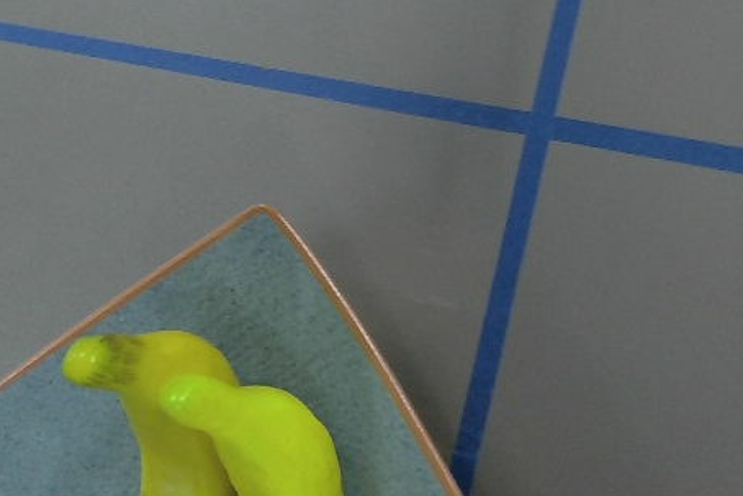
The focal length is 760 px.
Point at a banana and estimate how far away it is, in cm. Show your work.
Pixel: (275, 449)
Edges: (229, 477), (320, 424)
Apparent span = √((320 − 229)² + (477 − 424)²) = 105 px
Real span ≈ 3.4 cm
Depth = focal length × real span / apparent span = 760 × 3.4 / 105 = 24.6 cm
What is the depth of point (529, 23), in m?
0.329
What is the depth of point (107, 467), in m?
0.314
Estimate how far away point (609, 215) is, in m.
0.306
